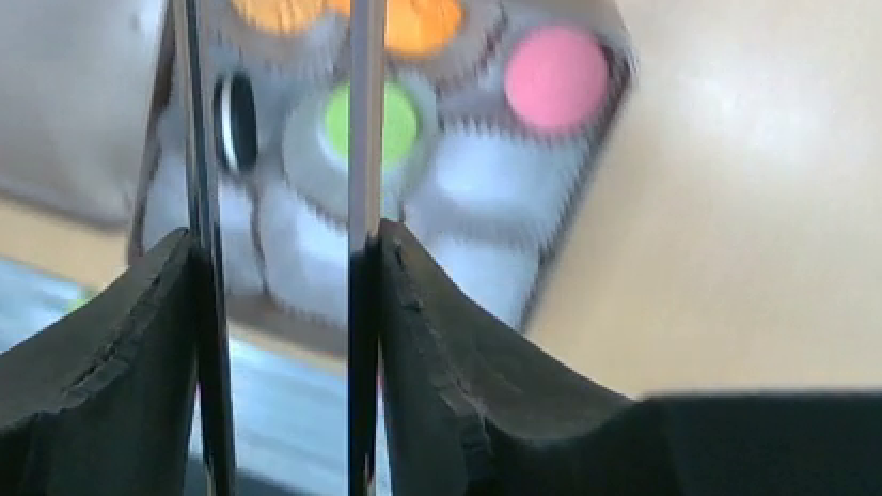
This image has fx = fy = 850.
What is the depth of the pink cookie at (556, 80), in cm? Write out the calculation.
Physical span ≈ 4.1 cm
Endpoints: (505, 80), (607, 80)
Apparent span = 607 - 505 = 102 px
Depth = focal length · physical span / apparent span = 850 · 4.1 / 102 = 34.2 cm
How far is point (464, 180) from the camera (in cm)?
38.0
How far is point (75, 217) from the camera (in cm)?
45.4
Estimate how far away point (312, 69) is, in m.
0.371
